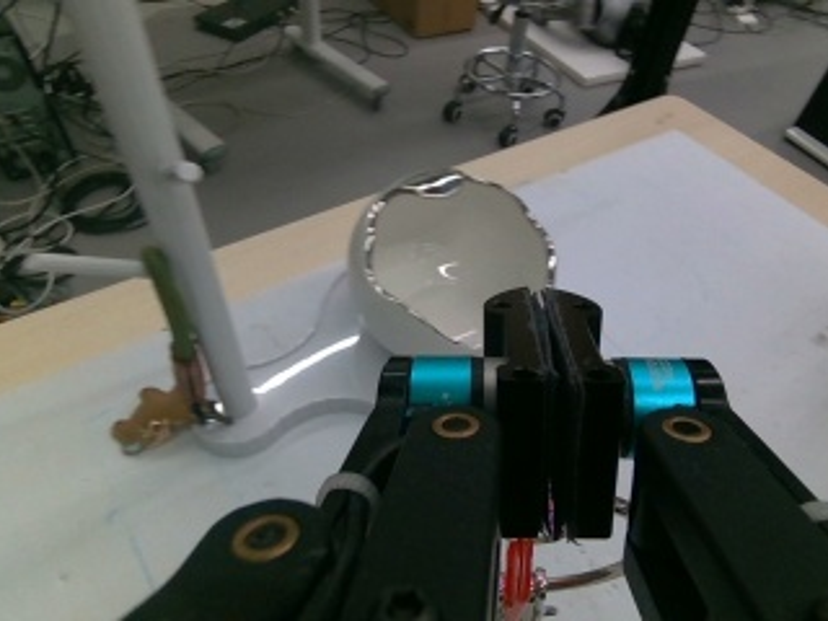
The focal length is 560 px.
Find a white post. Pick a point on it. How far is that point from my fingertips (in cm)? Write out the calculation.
Where the fingertips would meet: pixel (531, 347), depth ≈ 11.4 cm
White post: pixel (107, 27), depth ≈ 17.2 cm
Ahead = object depth - fingertip depth = 17.2 - 11.4 = 5.8 cm
Right of the fingertips ≈ -12.6 cm
Down from the fingertips ≈ -9.5 cm
Straight-line distance = sqrt(ahead^2 + right^2 + down^2) = sqrt(5.8^2 + (-12.6)^2 + (-9.5)^2) = 16.8 cm
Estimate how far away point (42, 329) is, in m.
0.404
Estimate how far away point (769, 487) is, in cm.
6.1
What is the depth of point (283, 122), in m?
1.684
